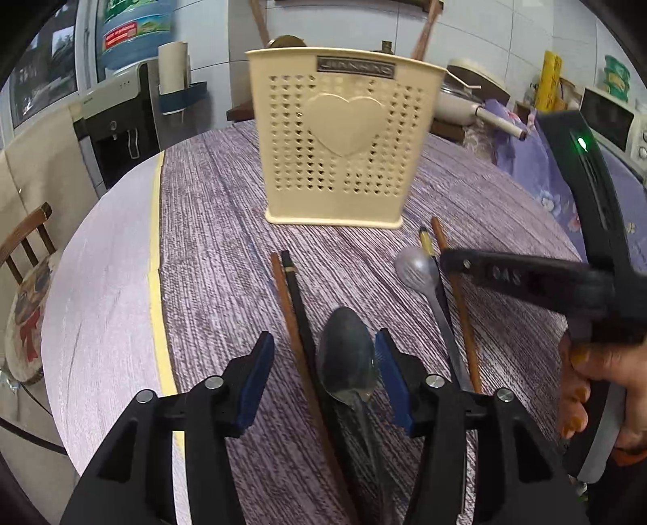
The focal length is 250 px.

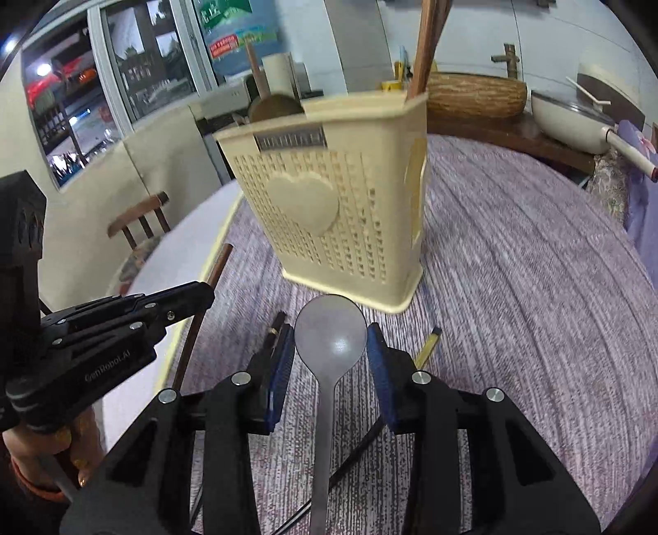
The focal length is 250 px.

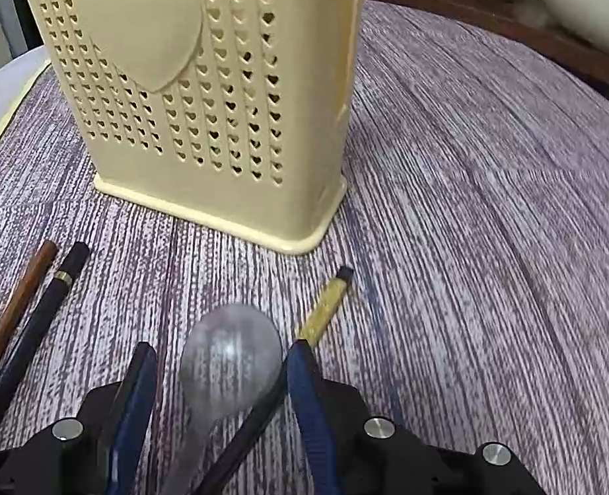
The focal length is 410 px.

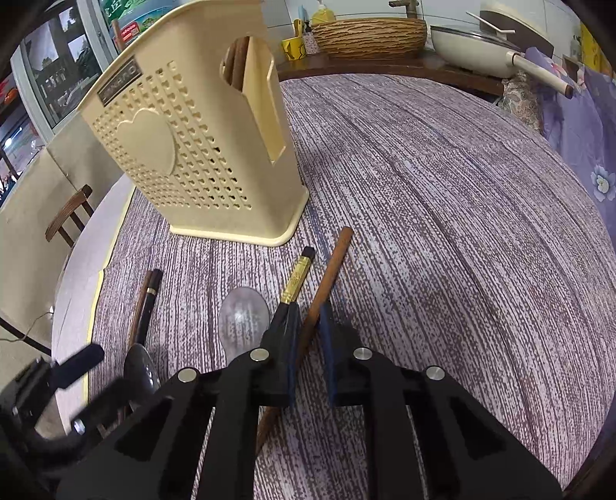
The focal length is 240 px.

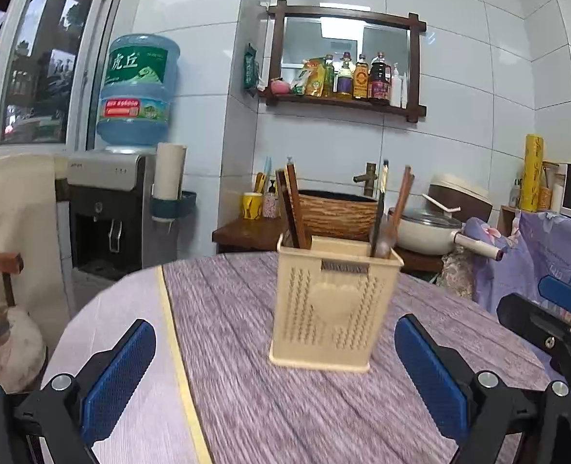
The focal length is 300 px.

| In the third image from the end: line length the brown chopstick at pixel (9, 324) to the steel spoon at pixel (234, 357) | 10.2 cm |
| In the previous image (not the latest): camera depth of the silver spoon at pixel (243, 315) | 13.0 cm |
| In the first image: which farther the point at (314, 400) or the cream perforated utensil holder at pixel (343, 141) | the cream perforated utensil holder at pixel (343, 141) |
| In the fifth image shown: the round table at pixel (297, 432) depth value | 24.2 cm |
